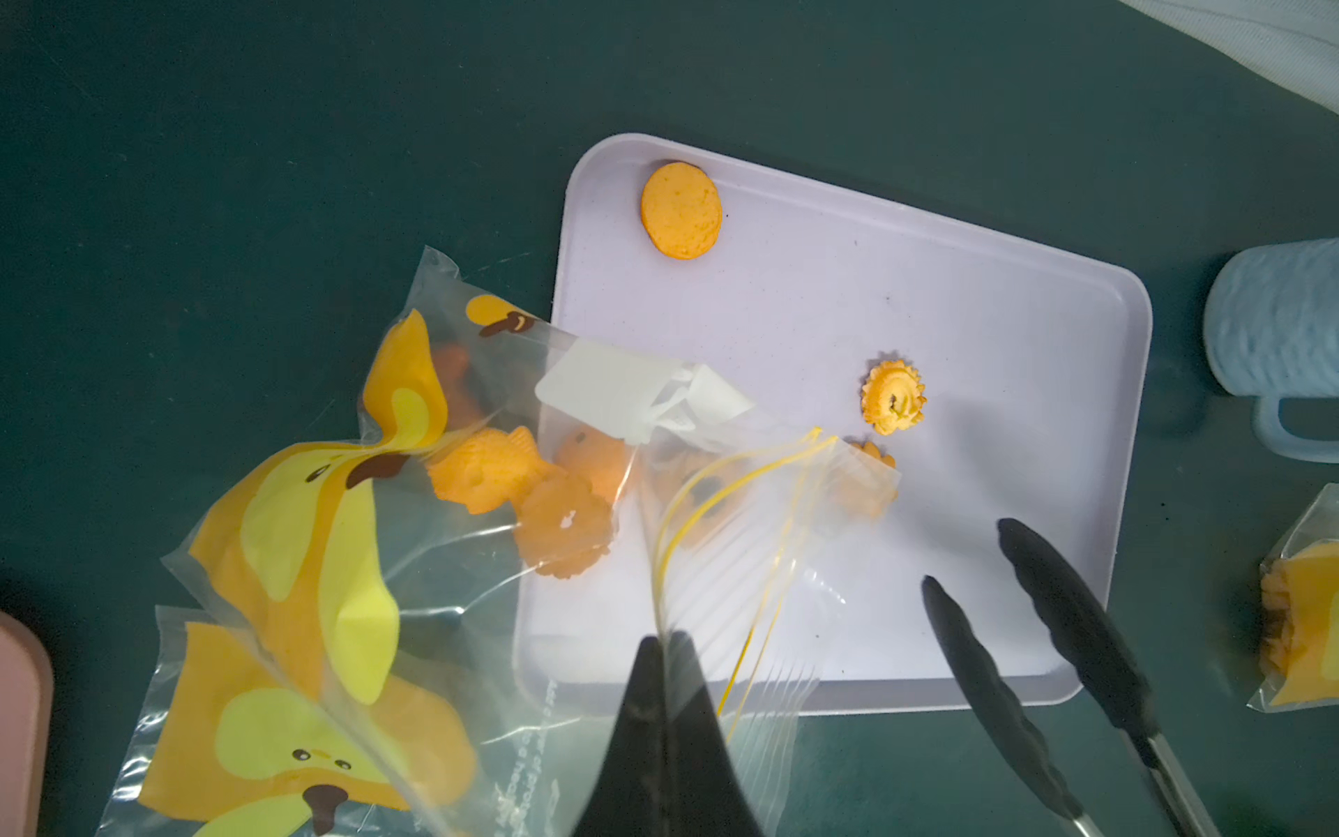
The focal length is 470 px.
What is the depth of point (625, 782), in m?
0.062
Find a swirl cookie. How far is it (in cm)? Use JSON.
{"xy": [892, 397], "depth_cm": 27.0}
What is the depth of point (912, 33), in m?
0.263
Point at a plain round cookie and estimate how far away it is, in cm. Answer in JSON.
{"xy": [682, 210], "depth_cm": 23.0}
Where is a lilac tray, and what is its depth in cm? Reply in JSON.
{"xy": [979, 326], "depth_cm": 28.4}
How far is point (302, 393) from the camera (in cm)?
20.4
